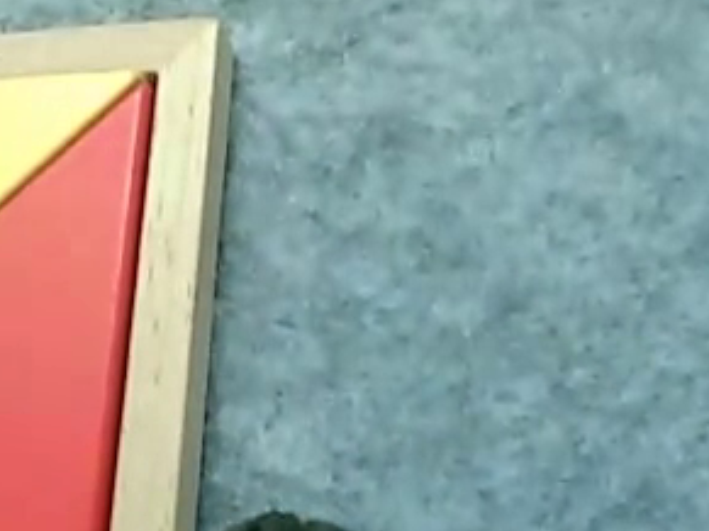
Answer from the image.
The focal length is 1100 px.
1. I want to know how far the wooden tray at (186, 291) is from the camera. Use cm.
16.3 centimeters
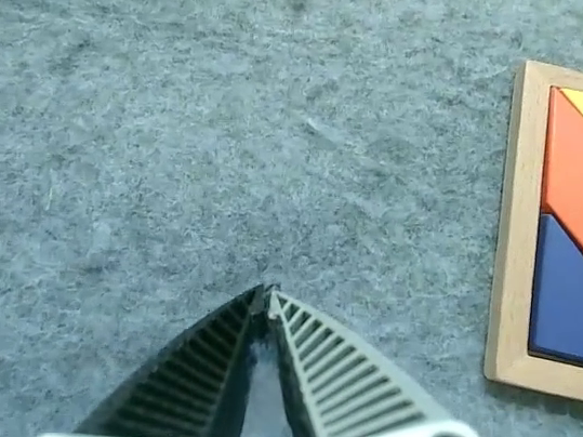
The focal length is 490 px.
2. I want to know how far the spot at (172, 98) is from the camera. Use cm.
18.3 centimeters
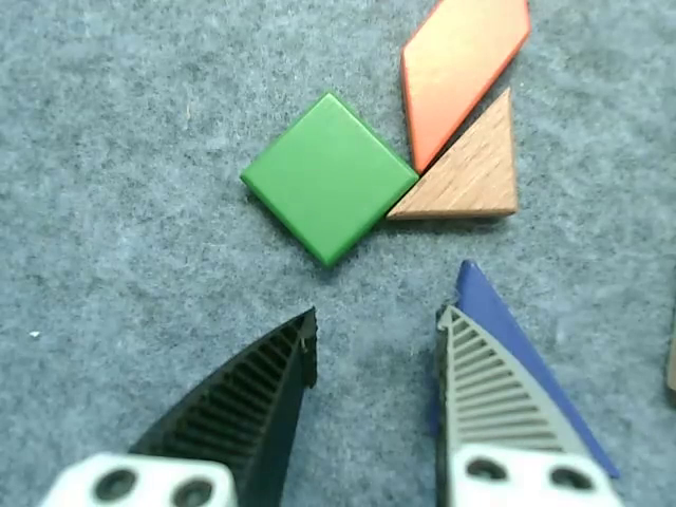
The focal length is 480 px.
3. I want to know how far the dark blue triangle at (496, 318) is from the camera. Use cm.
12.3 centimeters
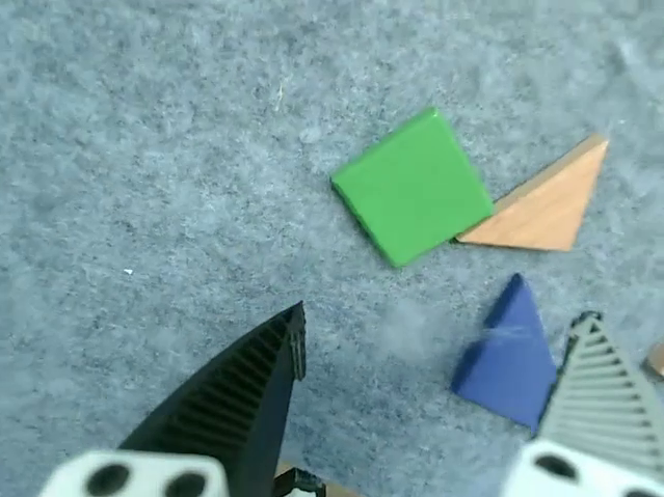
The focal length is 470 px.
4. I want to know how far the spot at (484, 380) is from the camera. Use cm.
16.2 centimeters
